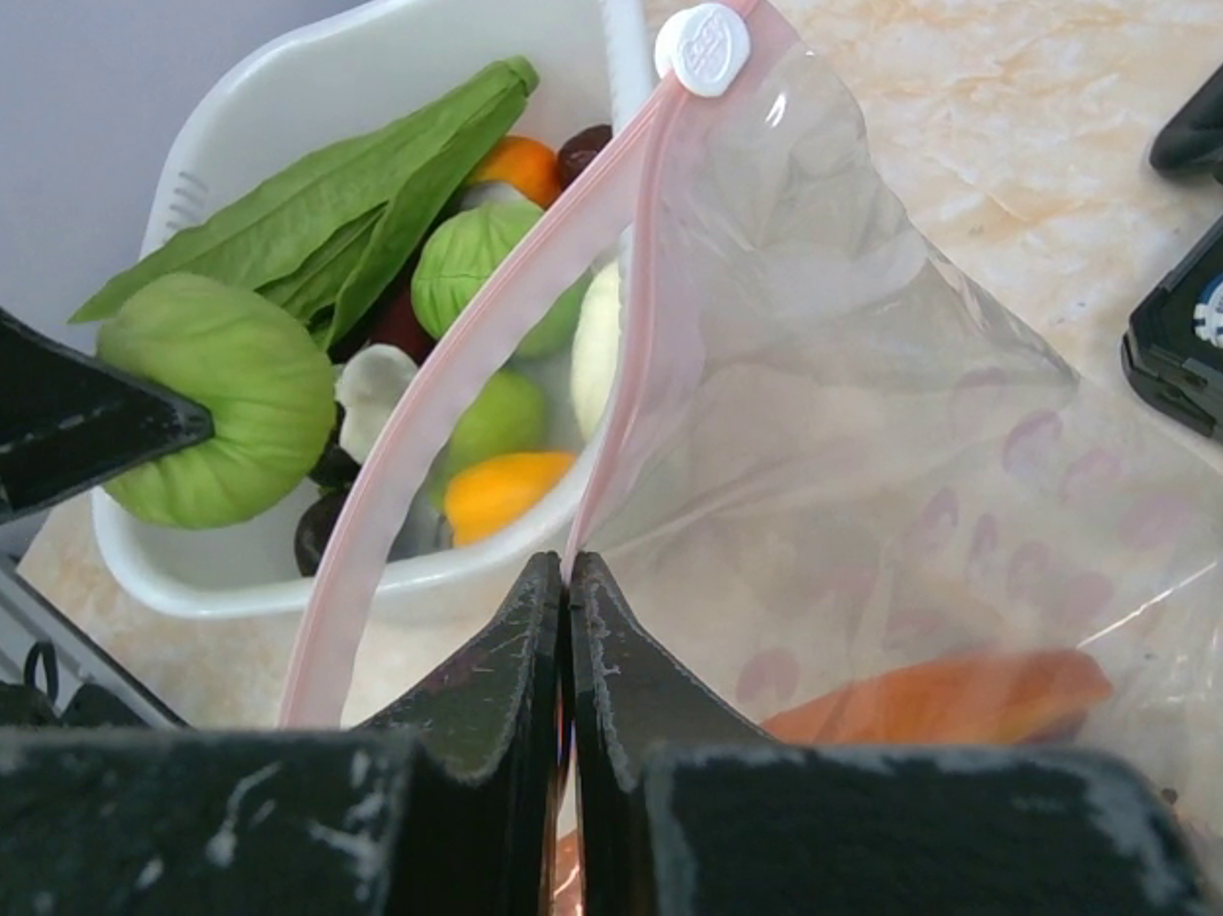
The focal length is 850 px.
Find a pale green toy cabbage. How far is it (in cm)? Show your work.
Location: (196, 337)
Opposite edges: (216, 282), (216, 525)
Size in pixels = 525 − 282 = 243 px
True size ≈ 9.6 cm
Distance from the camera = focal length × true size / size in pixels = 850 × 9.6 / 243 = 33.6 cm
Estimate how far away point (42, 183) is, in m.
0.626
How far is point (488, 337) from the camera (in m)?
0.183
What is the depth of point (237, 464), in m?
0.328
